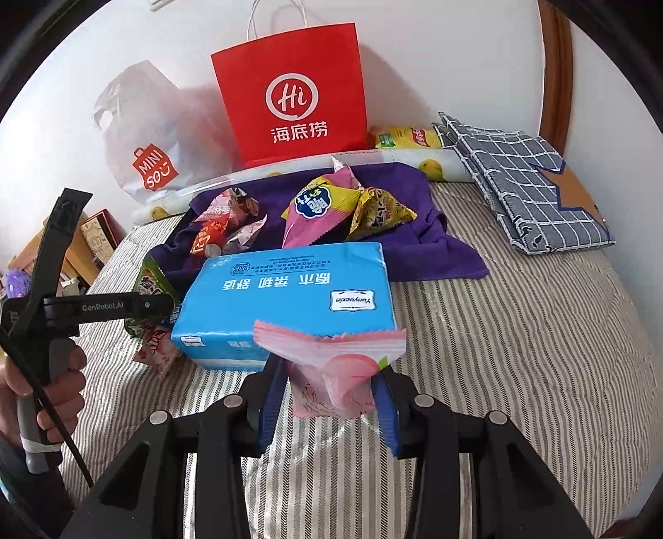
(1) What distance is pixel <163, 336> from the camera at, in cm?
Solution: about 19.6 centimeters
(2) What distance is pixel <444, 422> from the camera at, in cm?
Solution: about 6.5 centimeters
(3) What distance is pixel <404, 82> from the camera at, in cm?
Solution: about 36.1 centimeters
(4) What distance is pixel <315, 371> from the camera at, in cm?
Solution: about 9.4 centimeters
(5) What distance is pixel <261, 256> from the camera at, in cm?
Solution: about 19.6 centimeters
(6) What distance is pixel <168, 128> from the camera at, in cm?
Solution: about 30.7 centimeters
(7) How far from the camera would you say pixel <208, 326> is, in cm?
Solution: about 15.7 centimeters
